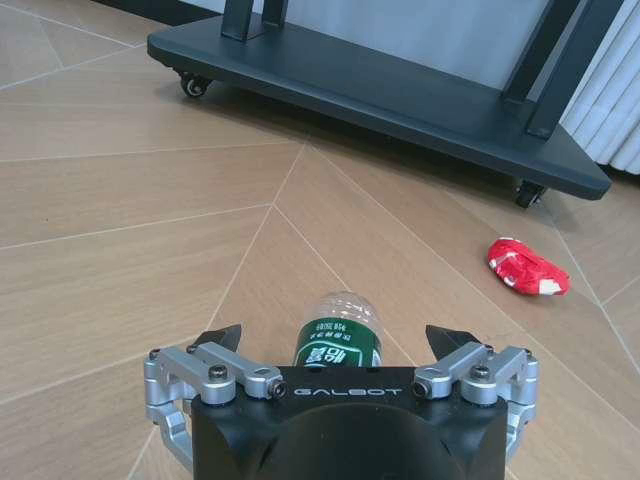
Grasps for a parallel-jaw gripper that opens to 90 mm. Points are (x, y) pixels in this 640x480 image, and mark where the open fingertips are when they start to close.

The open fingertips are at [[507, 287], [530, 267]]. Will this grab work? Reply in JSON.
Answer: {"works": true}

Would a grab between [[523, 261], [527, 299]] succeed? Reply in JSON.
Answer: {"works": true}

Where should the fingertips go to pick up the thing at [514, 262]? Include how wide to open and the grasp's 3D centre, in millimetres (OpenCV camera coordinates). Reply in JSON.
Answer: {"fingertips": [[484, 249], [542, 304]], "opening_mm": 90, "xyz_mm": [220, 37, 438]}

